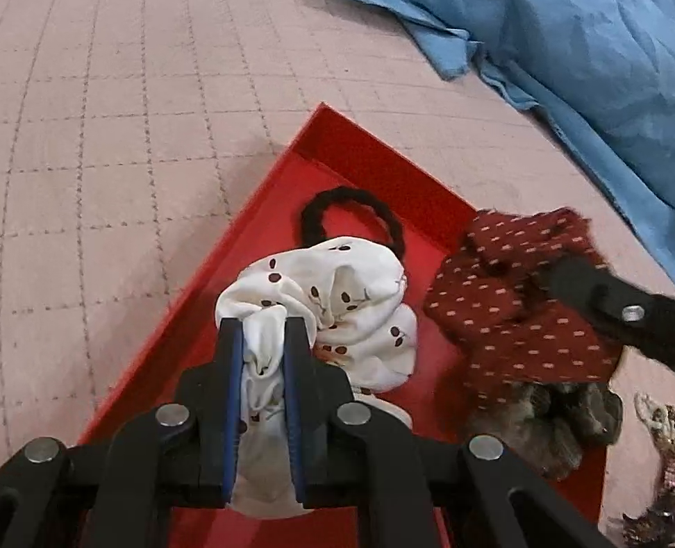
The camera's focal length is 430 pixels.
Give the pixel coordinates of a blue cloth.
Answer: [581, 10]
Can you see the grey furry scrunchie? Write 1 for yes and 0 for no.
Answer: 1
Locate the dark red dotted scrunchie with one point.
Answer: [512, 303]
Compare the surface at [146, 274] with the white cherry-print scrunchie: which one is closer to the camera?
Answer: The white cherry-print scrunchie is the nearer one.
